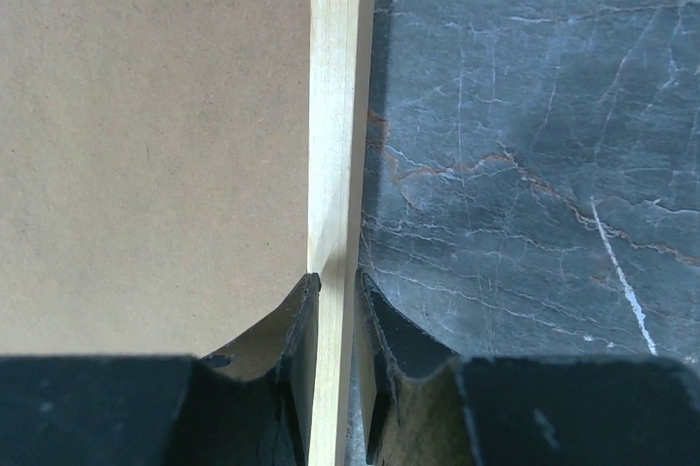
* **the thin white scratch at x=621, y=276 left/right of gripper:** right
